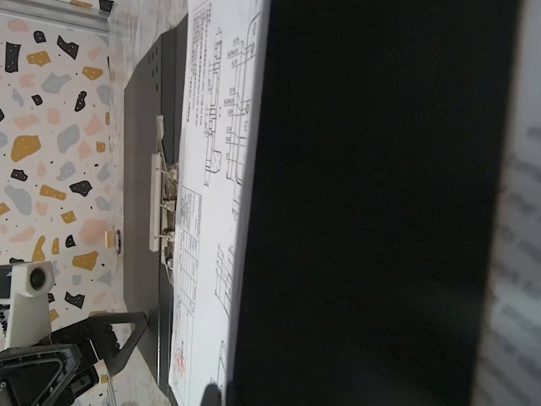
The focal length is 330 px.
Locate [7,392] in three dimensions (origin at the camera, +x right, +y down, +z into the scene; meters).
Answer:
(-0.211, 0.142, 0.227)

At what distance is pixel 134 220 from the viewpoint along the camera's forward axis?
1.290 feet

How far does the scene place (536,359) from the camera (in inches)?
2.95

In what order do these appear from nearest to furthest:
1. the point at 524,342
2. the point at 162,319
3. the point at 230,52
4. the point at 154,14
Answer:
the point at 524,342 → the point at 230,52 → the point at 162,319 → the point at 154,14

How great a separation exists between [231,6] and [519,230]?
16.1 centimetres

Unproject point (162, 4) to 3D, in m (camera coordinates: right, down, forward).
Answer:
(-0.104, -0.177, 0.302)

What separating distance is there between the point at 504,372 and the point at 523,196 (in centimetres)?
3.7

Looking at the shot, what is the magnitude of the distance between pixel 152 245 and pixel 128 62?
28.8 centimetres

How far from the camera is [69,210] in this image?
2.118ft

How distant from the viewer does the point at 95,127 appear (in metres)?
0.66

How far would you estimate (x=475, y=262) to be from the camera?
84 mm

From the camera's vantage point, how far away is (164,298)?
0.923 ft

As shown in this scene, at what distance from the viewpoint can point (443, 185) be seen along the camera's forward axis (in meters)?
0.09

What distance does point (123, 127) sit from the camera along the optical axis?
48.5 centimetres

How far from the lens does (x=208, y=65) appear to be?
0.20m

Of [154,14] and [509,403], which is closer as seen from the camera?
[509,403]

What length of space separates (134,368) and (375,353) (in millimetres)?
433

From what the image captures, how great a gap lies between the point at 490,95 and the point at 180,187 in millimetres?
201

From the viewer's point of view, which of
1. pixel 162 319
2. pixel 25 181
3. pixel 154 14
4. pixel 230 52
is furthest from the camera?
pixel 25 181

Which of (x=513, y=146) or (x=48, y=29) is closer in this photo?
(x=513, y=146)

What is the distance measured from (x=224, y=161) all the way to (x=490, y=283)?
13.1cm

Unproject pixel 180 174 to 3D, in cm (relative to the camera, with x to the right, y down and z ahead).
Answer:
(-7.0, -2.0, 24.2)
